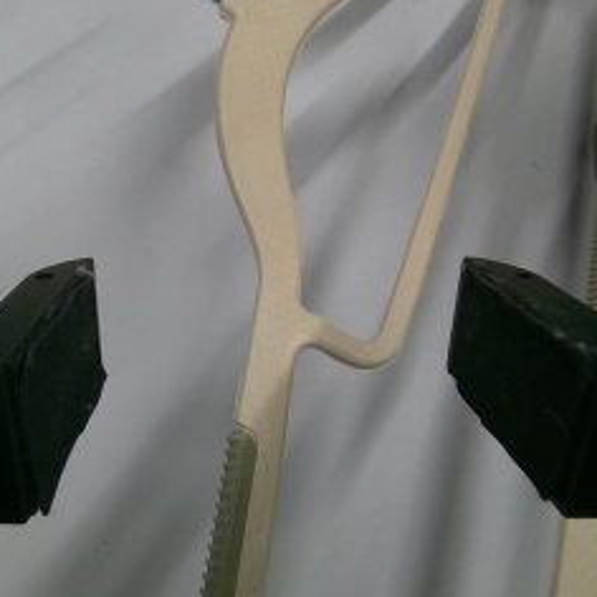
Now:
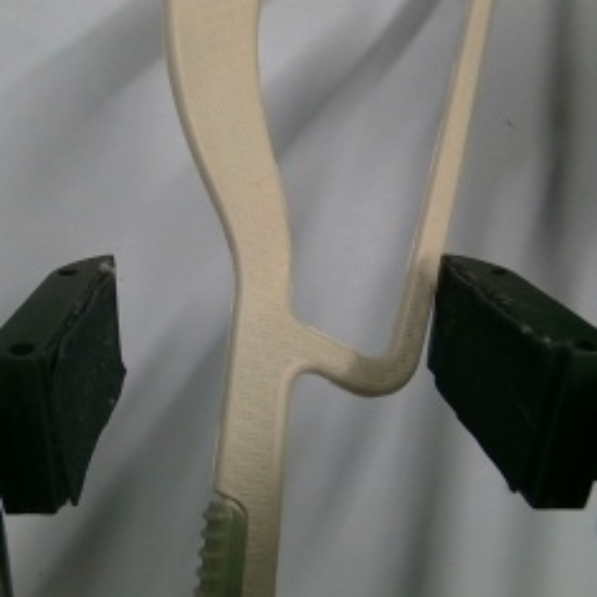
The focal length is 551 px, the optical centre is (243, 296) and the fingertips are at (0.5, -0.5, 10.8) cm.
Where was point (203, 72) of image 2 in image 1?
[241, 118]
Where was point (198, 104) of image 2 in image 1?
[235, 143]
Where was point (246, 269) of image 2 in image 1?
[265, 268]
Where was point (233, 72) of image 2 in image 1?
[265, 119]
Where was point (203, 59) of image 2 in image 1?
[242, 108]
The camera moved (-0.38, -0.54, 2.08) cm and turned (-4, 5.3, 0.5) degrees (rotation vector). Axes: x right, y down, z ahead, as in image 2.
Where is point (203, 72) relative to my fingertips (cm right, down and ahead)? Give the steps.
Match in image 1: (241, 118)
Lens distortion: too large to triangulate
Depth ≈ 8.9 cm
Right of the camera = (x − centre x) × depth ÷ focal length = (203 − 243) × 8.9 ÷ 551 = -0.6 cm
Down from the camera = (y − centre y) × depth ÷ focal length = (72 − 296) × 8.9 ÷ 551 = -3.6 cm
From the fingertips = (right, down, depth) − fingertips = (-0.6, -3.6, 8.9) − (0.5, -0.5, 10.8) = (-1.1, -3.1, -1.9) cm
Would closing now pinch that exact spot? no
